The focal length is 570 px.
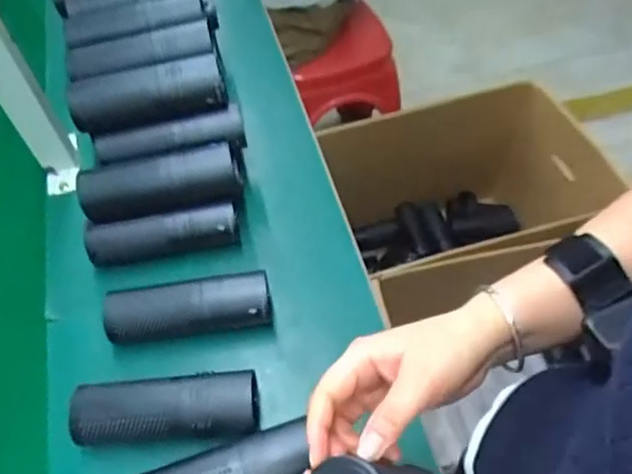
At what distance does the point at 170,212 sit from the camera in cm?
61.8

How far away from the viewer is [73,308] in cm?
60.8

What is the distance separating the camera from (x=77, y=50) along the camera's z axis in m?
0.662

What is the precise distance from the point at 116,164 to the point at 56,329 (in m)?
0.186

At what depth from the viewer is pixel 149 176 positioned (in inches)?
23.40

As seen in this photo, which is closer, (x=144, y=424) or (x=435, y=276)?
(x=144, y=424)

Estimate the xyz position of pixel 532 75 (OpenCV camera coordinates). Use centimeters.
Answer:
(84.5, -63.0, 221.2)

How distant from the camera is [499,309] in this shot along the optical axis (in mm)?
369

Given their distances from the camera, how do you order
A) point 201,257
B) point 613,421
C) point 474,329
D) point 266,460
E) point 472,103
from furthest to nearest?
point 472,103 → point 201,257 → point 266,460 → point 474,329 → point 613,421

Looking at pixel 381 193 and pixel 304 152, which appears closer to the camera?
pixel 304 152

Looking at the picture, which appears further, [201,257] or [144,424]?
[201,257]

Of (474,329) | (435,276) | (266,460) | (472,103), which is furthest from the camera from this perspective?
(472,103)

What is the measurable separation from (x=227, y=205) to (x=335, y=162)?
2.516 ft

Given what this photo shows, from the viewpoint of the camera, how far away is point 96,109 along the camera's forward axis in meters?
0.618

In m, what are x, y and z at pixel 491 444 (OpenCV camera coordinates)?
(0.134, 0.158, 0.433)

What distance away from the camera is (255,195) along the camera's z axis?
0.694 metres

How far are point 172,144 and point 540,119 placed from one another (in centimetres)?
88.5

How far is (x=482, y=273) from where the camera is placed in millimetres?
1002

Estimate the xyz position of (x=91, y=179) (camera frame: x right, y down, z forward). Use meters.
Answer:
(-0.238, -0.061, 0.601)

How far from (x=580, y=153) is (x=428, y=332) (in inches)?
41.92

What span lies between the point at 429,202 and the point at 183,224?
0.963 meters

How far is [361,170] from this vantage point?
54.16 inches

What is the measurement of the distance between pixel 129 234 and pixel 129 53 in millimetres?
214
